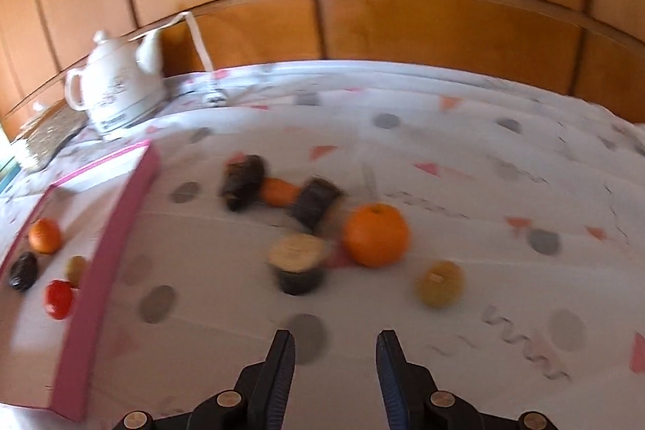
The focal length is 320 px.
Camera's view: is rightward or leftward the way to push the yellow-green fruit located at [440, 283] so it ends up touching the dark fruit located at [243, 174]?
leftward
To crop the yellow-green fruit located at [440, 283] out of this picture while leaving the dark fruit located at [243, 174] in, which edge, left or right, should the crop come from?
right
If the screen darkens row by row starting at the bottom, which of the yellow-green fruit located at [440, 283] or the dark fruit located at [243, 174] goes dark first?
the yellow-green fruit
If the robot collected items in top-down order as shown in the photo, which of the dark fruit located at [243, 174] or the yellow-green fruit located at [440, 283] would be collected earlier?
the dark fruit
